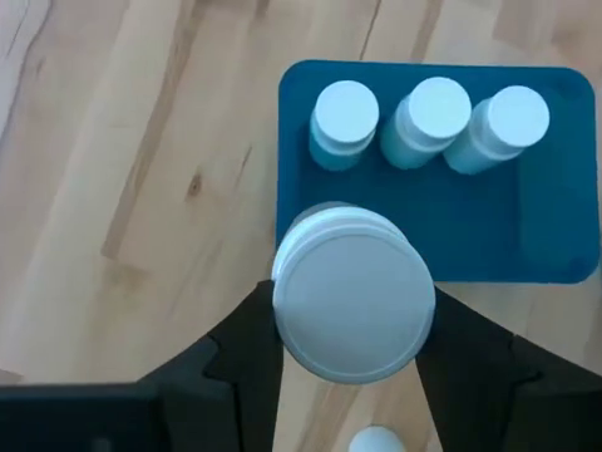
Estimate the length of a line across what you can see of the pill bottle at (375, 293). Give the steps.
Actual span ≈ 3.6 cm
Endpoints: (272, 293), (434, 293)
Span in pixels = 434 - 272 = 162 px
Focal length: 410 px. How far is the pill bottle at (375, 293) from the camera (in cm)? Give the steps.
Depth = focal length × actual span / span in pixels = 410 × 3.6 / 162 = 9.1 cm
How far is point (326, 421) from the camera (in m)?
0.28
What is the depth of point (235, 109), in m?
0.30
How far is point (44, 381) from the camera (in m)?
0.28
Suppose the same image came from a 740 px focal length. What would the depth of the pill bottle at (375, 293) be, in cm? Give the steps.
Depth = focal length × actual span / span in pixels = 740 × 3.6 / 162 = 16.4 cm
